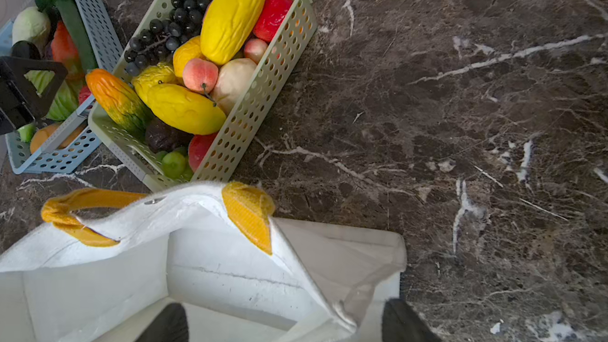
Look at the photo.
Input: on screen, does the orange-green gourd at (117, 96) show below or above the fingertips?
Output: Above
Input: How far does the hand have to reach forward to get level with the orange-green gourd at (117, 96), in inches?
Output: 12.9 inches
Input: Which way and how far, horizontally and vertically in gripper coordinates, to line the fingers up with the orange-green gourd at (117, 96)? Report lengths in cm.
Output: Left 21.5 centimetres / down 4.6 centimetres
